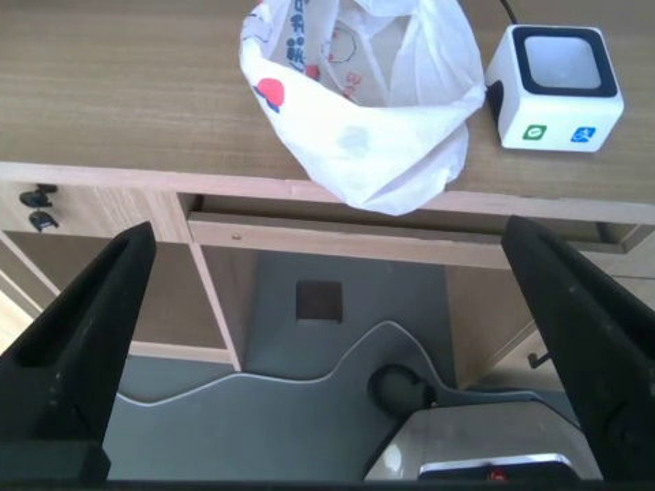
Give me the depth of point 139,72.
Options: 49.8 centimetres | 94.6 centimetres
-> 49.8 centimetres
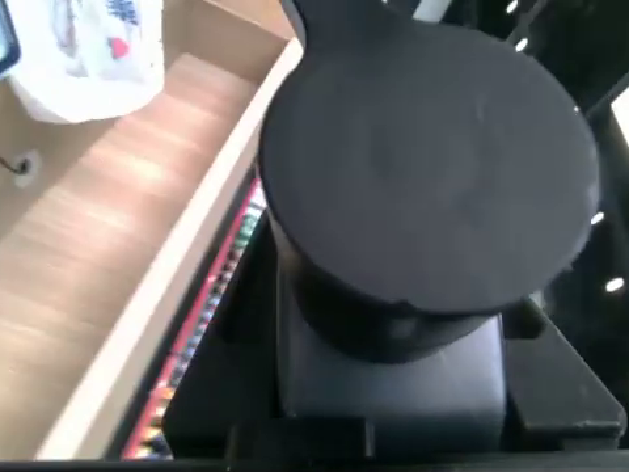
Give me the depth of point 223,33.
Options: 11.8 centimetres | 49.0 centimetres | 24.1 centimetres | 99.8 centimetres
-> 99.8 centimetres
